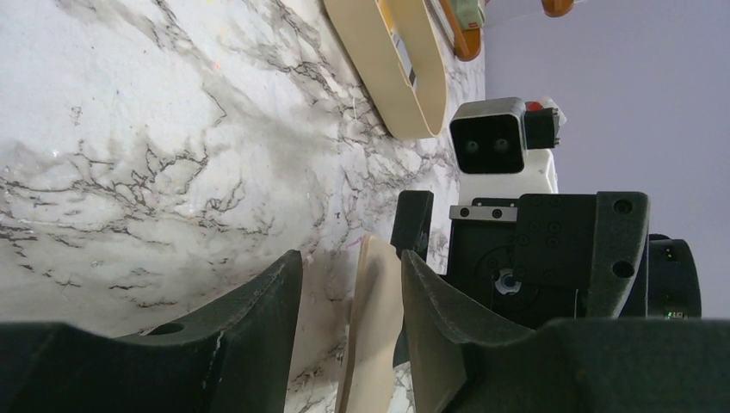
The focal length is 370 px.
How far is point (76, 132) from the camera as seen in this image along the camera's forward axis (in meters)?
0.133

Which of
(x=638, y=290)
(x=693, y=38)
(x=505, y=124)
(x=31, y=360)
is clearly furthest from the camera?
(x=693, y=38)

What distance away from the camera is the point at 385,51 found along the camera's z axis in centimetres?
28.3

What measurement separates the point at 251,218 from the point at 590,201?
0.181 metres

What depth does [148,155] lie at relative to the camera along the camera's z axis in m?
0.156

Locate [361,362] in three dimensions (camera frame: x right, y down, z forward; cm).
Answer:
(-0.3, 5.8, 14.3)

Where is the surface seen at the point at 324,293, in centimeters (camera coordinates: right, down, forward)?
(-3.2, 5.9, 26.5)

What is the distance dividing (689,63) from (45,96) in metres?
0.940

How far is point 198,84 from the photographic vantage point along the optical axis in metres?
0.179

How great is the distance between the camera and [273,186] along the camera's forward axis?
223 mm

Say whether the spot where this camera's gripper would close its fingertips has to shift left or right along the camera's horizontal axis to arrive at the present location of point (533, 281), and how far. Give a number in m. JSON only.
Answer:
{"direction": "right", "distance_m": 0.096}

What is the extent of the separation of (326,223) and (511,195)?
0.127m

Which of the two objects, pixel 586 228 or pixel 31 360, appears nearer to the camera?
pixel 31 360

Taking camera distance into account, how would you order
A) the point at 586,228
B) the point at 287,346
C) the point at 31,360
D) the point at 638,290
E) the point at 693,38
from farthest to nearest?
the point at 693,38 → the point at 586,228 → the point at 638,290 → the point at 287,346 → the point at 31,360

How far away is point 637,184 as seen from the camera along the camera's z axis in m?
0.710

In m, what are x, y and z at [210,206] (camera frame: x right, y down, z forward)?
(-0.078, -0.002, 0.183)

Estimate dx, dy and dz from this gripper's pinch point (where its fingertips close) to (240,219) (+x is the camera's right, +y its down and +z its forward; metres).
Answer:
(-0.061, -0.014, 0.051)

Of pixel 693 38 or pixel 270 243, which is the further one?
pixel 693 38

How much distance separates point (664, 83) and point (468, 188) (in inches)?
28.29

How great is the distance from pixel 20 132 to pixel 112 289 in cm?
6.1

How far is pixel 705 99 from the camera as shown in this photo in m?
0.675

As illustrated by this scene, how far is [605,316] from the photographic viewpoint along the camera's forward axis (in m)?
0.147

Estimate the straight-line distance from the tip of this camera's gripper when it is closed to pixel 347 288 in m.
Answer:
0.149

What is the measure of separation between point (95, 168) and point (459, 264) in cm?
19.5

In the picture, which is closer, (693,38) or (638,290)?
(638,290)

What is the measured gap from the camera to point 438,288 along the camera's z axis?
10.1 cm

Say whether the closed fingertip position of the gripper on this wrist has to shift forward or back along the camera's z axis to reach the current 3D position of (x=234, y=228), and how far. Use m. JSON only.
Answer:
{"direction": "forward", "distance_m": 0.047}
